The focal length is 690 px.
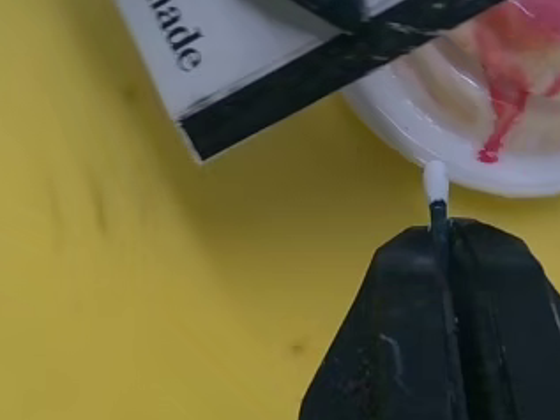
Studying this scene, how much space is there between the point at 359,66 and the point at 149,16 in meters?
0.053

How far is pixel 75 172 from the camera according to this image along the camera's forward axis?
0.215 metres

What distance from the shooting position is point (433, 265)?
0.079 m

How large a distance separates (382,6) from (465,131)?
0.093 metres

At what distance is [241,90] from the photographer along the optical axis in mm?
164

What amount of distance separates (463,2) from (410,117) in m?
0.090

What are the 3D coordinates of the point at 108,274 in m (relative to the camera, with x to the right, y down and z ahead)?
(-0.046, 0.017, 0.200)

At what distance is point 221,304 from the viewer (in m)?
0.202

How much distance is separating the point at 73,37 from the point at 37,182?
0.058m

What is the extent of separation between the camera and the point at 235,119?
166mm

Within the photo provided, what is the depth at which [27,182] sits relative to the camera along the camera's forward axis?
0.689 feet

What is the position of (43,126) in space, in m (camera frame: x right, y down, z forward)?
(-0.071, -0.026, 0.221)

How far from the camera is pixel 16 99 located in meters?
0.223

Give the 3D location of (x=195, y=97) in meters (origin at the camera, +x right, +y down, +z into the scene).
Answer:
(-0.020, -0.027, 0.168)

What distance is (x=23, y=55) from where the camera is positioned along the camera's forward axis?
233 millimetres

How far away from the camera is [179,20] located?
0.551 ft
